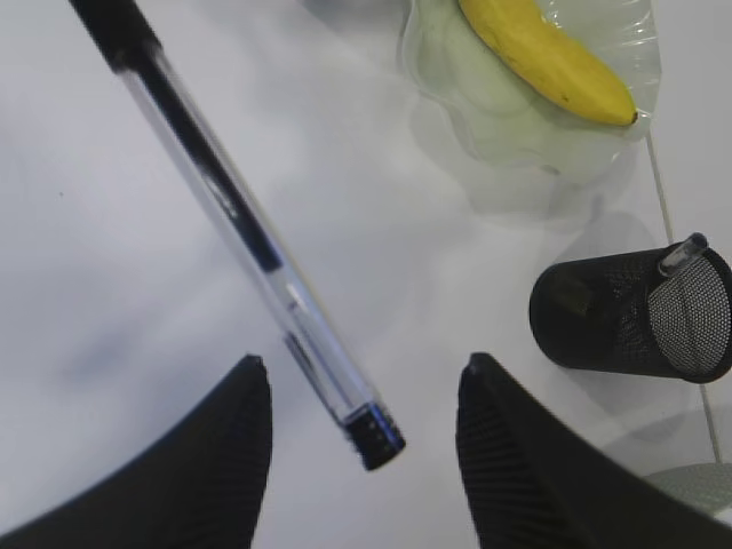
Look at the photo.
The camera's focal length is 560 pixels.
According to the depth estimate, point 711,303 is three hundred sixty-five millimetres from the camera.
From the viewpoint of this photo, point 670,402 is four hundred fifty-three millimetres away.
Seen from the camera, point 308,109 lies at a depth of three hundred sixty-seven millimetres.
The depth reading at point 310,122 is three hundred sixty-seven millimetres.
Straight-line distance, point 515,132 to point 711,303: one hundred seventy-seven millimetres.
